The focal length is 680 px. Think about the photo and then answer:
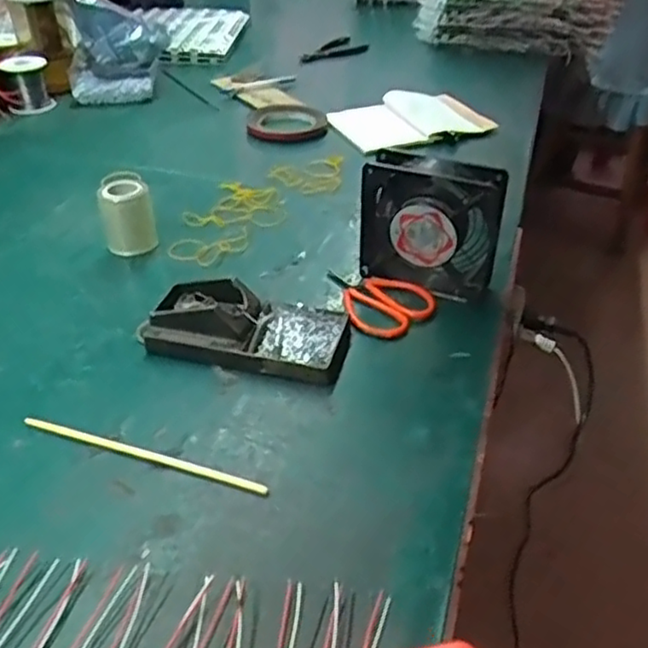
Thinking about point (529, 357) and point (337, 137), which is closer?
point (529, 357)

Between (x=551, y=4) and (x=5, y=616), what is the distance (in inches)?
50.91

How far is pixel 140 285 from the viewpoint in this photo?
26.12 inches

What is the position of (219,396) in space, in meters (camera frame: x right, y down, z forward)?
(-0.081, 0.057, 0.526)

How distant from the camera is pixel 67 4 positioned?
1.069m

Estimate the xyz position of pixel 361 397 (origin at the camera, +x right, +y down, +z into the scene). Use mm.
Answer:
(30, 58, 533)

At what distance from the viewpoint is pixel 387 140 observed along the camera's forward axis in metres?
0.932

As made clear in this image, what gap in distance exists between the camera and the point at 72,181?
83.7 cm

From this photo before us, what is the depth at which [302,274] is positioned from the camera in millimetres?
667

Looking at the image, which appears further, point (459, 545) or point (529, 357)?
point (529, 357)

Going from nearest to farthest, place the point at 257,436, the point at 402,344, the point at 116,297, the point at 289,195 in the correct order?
the point at 257,436 → the point at 402,344 → the point at 116,297 → the point at 289,195

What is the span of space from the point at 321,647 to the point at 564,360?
422mm

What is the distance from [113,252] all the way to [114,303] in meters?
0.089

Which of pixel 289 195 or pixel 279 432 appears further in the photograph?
pixel 289 195

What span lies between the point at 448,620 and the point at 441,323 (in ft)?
0.923

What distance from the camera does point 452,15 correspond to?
4.387 ft

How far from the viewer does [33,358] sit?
56.6cm

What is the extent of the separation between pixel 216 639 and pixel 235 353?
23.0 cm

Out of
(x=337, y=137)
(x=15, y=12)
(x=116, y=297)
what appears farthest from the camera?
(x=15, y=12)

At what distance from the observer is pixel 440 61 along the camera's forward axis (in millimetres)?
1297

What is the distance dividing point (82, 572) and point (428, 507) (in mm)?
220

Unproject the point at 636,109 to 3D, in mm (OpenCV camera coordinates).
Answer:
(967, -664, 2096)

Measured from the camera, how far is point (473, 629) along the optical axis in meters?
0.886
